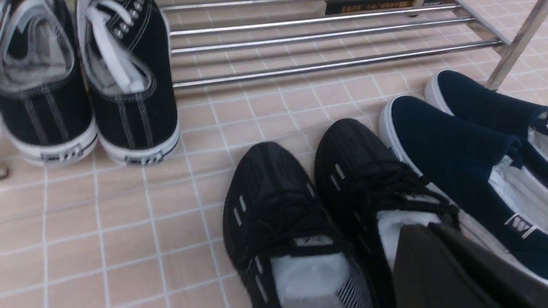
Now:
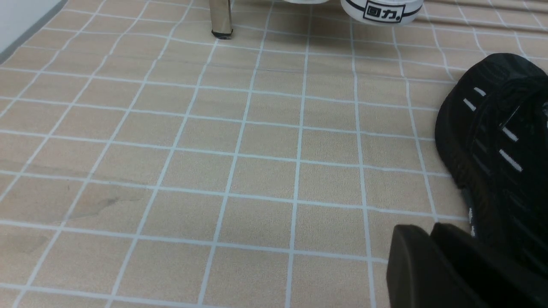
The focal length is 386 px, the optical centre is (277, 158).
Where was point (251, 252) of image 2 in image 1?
out of view
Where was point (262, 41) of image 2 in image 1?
[45, 169]
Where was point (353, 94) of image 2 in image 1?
[149, 210]
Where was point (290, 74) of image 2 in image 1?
[82, 206]
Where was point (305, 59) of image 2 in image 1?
[95, 180]
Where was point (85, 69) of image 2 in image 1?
out of view
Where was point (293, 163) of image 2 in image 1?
out of view
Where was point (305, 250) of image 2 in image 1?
out of view
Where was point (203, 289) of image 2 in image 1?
out of view
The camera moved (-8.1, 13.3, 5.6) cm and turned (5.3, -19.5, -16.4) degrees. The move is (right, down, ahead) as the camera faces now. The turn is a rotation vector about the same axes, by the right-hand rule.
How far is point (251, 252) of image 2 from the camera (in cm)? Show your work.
Same point in image 1: out of view, so can't triangulate
Depth by eye ≈ 24.6 cm
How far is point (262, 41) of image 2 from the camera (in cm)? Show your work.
Same point in image 1: (45, 169)
Lens distortion: small
With the camera's turn undone = (45, 169) rotated by (-5.3, 19.5, 16.4) degrees = (198, 161)
Parallax in y = 161 − 41 = 120 px
Pixels from centre = 161 − 158 = 3 px
Depth = (focal length × move down − pixels from centre × move ahead) / parallax = (386 × 13.3 − 3 × 5.6) / 120 = (5133.8 − 16.8) / 120 = 5117 / 120 = 42.6 cm
